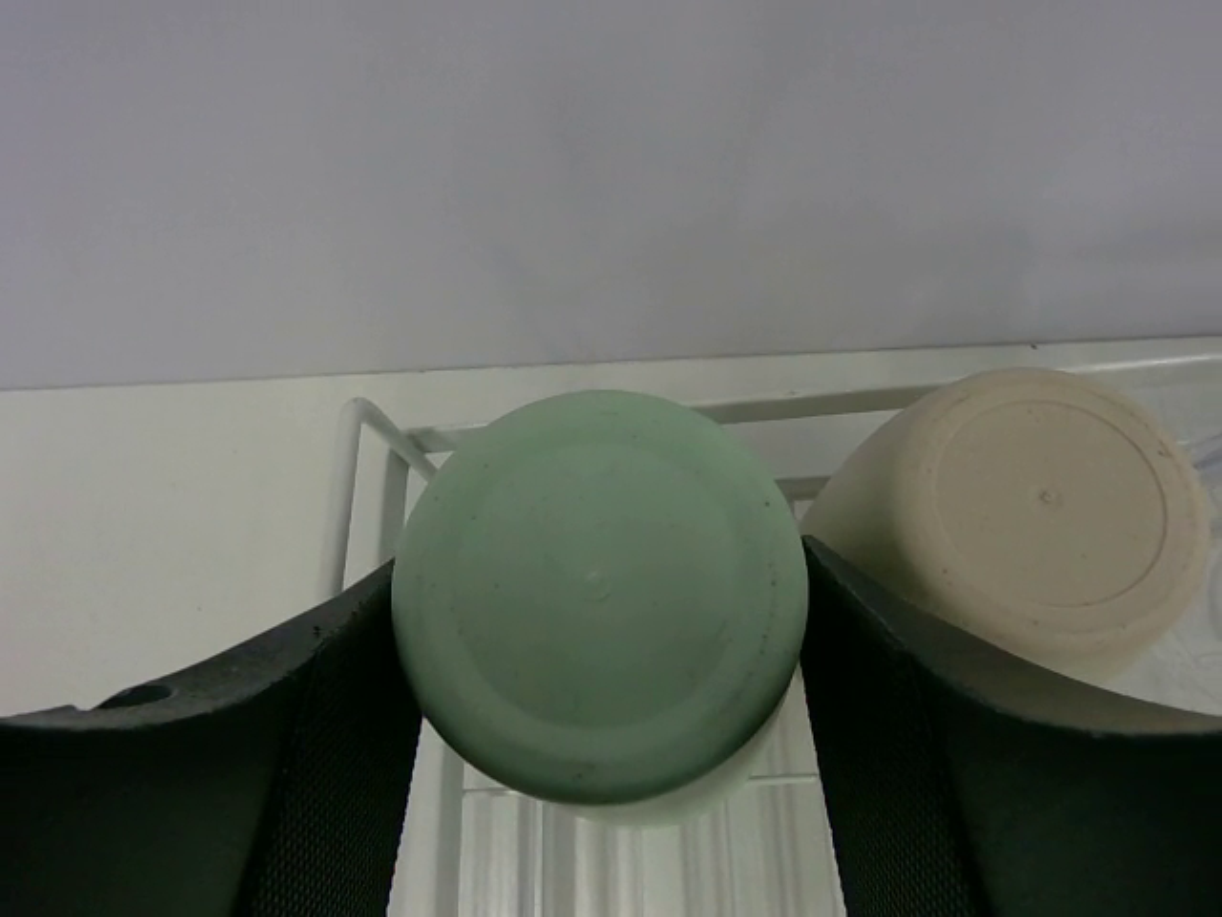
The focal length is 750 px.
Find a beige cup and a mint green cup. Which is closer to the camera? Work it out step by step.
Beige cup: pixel (1024, 505), depth ~ 12.7 cm
Mint green cup: pixel (600, 564), depth ~ 10.5 cm
Depths: 10.5 < 12.7
Closer to the camera: mint green cup
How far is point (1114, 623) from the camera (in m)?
0.119
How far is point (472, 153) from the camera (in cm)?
21.0
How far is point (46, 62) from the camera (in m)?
0.182
